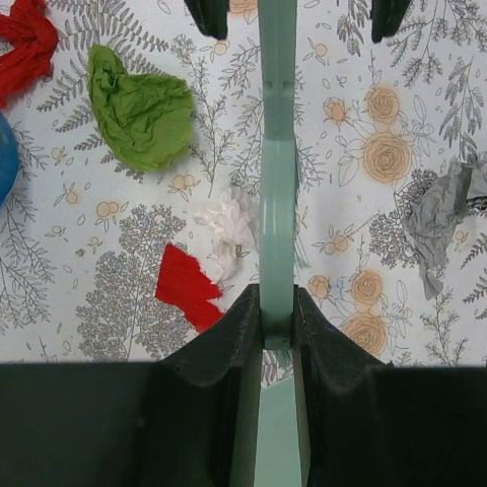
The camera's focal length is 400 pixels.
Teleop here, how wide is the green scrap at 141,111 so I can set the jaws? 8 centimeters
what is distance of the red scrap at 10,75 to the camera 27 centimeters
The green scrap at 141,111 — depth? 28 centimeters
